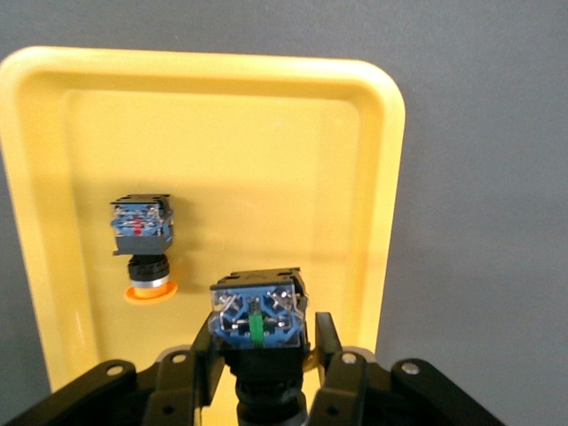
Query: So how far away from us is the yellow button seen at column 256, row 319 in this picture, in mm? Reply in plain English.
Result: Around 122 mm.
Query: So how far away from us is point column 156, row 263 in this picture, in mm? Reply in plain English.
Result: Around 256 mm.
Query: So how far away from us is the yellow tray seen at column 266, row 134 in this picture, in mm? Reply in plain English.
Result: Around 254 mm.
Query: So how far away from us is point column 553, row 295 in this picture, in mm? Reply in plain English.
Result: Around 298 mm.
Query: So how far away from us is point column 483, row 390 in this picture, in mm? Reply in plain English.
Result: Around 326 mm.
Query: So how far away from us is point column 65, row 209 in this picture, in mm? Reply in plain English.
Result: Around 259 mm.
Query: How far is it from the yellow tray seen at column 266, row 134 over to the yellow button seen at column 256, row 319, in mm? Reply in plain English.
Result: Around 164 mm.
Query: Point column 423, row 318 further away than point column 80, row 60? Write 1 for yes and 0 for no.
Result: 1
